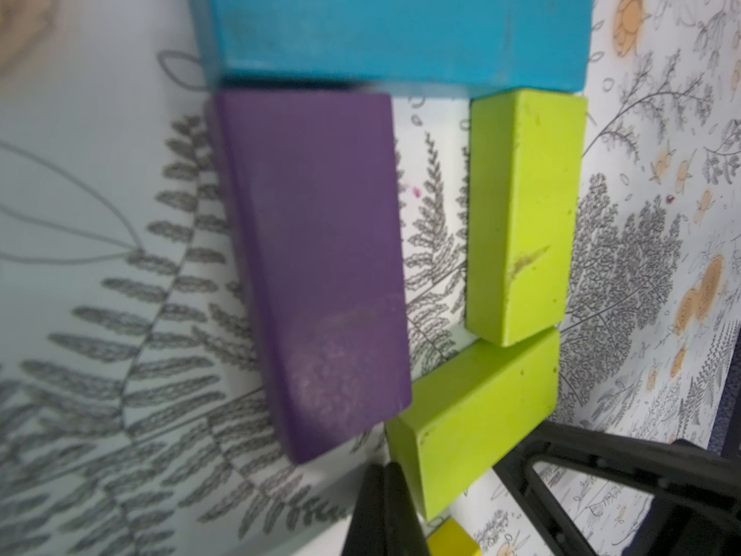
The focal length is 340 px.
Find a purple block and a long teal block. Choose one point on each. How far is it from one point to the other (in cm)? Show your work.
Purple block: pixel (304, 145), depth ≈ 5.2 cm
Long teal block: pixel (432, 40), depth ≈ 6.0 cm
Offset across the image ≈ 2.9 cm
Depth offset = 6.0 - 5.2 = 0.8 cm
Total distance = sqrt(offset across the image^2 + depth offset^2) = sqrt(2.9^2 + 0.8^2) = 3.0 cm
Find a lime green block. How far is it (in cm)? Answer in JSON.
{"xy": [526, 125], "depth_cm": 7.8}
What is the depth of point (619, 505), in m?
0.236
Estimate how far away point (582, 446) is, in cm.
11.3
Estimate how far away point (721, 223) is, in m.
0.227
